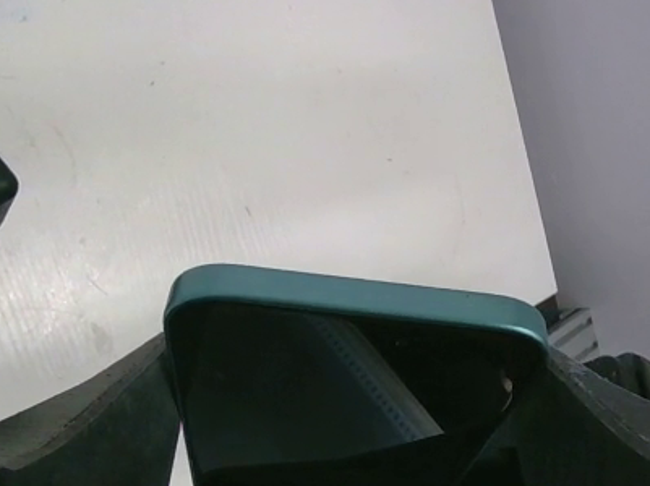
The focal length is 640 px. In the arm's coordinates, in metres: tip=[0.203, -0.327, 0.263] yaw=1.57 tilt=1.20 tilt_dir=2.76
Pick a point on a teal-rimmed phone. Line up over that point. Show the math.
Teal-rimmed phone: at (321, 391)
Where the gripper would land: (349, 345)
Offset right in the image: about -0.012 m
Offset up in the image: about -0.010 m
Image right, in the arm's axes = (cos(yaw), sin(yaw)) = (cos(1.57), sin(1.57)) = (0.001, 1.000)
Image up, in the arm's axes = (-sin(yaw), cos(yaw)) = (-1.000, 0.001)
Move = offset right * image right + offset up * image up = -0.012 * (0.001, 1.000) + (-0.010) * (-1.000, 0.001) = (0.010, -0.012) m
Target = tip + move = (0.203, -0.327) + (0.010, -0.012) = (0.213, -0.339) m
Length of the move = sqrt(0.010^2 + (-0.012)^2) = 0.016 m
Already lined up (within 0.02 m)? 0.016 < 0.02, so yes
